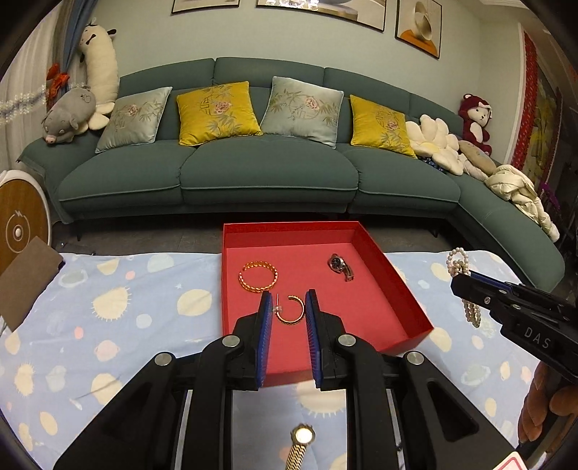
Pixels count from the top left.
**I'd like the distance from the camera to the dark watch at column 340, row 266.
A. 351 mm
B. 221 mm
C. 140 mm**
A.

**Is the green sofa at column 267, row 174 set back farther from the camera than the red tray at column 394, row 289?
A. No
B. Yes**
B.

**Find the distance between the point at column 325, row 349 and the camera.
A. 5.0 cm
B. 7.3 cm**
B.

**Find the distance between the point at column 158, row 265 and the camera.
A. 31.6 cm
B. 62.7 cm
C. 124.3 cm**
A.

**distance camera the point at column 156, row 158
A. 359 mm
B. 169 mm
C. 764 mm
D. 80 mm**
C.

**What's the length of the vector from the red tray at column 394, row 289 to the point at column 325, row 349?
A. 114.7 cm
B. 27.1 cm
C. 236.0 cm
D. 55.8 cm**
B.

